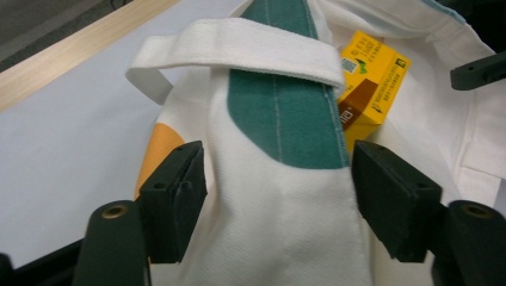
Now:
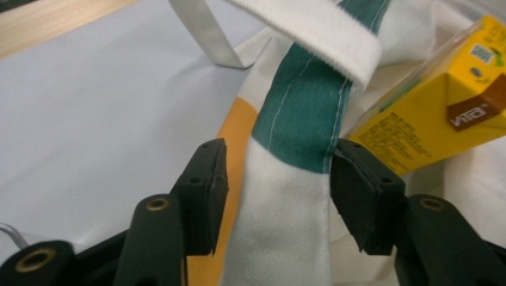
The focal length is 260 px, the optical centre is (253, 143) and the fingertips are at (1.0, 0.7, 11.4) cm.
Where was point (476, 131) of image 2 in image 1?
[355, 129]
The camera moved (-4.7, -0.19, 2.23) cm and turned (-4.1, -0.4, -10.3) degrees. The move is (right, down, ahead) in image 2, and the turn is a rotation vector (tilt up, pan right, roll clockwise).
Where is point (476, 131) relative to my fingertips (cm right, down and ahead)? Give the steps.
In image 1: (355, 129)
Lens distortion: small
Corrected for the turn = (355, 129) rotated by (4.1, 0.4, 10.3) degrees = (360, 129)
Parallax in x = 360 − 476 = -116 px
Pixels from centre = 360 − 253 = 107 px
Depth = (focal length × move right − pixels from centre × move ahead) / parallax = (260 × (-4.7) − 107 × 2.23) / (-116) = (-1222 − 238.61) / (-116) = -1460.61 / (-116) = 12.6 cm
Right of the camera ≈ 11.0 cm
Down from the camera ≈ -0.6 cm
From the fingertips = (right, down, depth) − fingertips = (11.0, -0.6, 12.6) − (1.0, 0.7, 11.4) = (10.0, -1.3, 1.2) cm
Is that point where the fingertips would close? no
